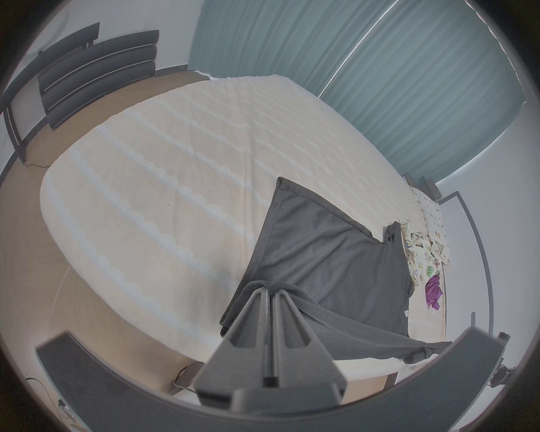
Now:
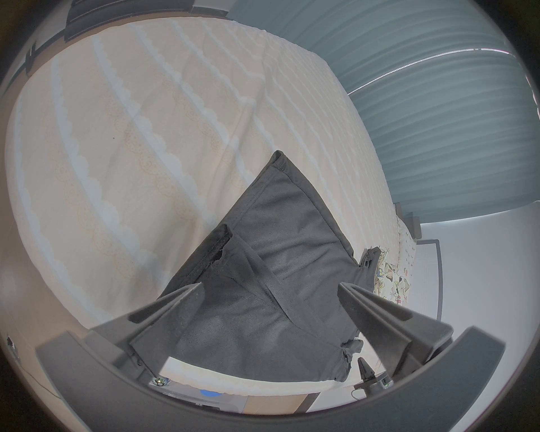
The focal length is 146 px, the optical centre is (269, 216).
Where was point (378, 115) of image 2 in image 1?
[353, 102]
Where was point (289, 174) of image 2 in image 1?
[293, 191]
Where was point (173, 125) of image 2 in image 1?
[204, 185]
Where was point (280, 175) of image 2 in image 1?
[287, 194]
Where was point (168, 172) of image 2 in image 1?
[215, 216]
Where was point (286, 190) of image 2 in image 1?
[295, 203]
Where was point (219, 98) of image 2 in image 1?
[225, 155]
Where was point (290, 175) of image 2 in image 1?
[294, 191]
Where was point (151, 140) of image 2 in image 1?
[195, 199]
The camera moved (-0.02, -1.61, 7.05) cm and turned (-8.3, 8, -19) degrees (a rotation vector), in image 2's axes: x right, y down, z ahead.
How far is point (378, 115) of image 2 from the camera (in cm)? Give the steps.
In image 1: (353, 102)
Lens distortion: too large to triangulate
Depth ≈ 96.6 cm
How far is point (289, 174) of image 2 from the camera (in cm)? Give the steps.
In image 1: (293, 191)
Lens distortion: small
Without the rotation = (293, 191) rotated by (8.3, -8, 19) degrees = (284, 176)
Disparity in x = 284 - 289 = -5 px, too small to triangulate
Depth ≈ 21.8 cm
